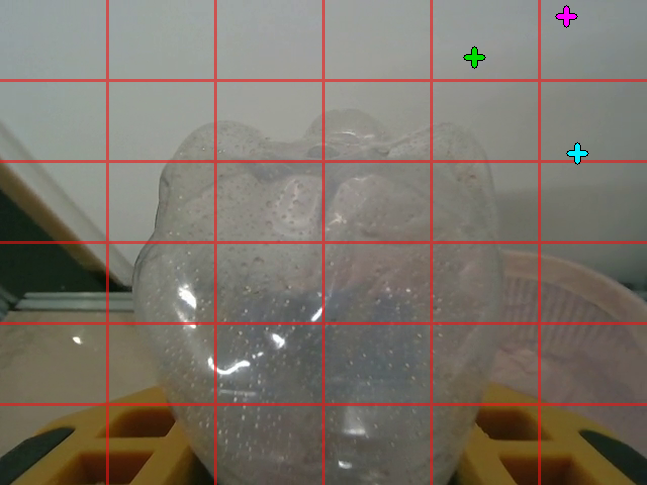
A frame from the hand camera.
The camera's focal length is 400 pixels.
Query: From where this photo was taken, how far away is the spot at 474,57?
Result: around 40.1 cm
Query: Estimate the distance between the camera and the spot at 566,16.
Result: around 36.0 cm
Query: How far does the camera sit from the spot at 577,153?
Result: around 45.9 cm
